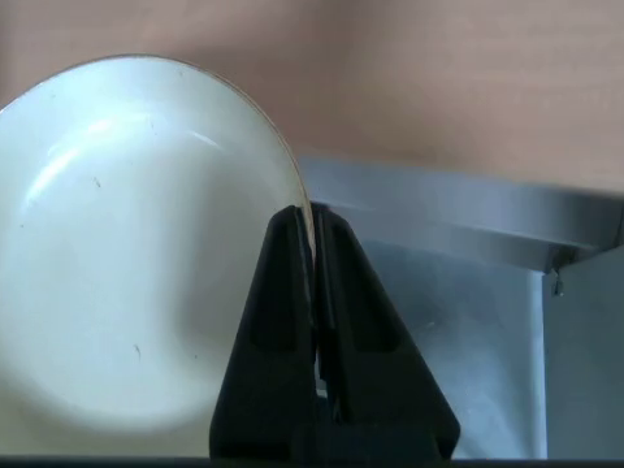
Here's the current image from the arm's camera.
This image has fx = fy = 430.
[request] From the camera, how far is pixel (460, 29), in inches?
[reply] 9.0
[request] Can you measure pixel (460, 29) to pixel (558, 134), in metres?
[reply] 0.076
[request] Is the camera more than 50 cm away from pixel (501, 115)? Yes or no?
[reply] No.
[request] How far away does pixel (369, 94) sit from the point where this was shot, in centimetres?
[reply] 23.4
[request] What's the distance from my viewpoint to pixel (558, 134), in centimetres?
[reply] 20.2
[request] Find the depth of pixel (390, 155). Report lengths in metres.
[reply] 0.223
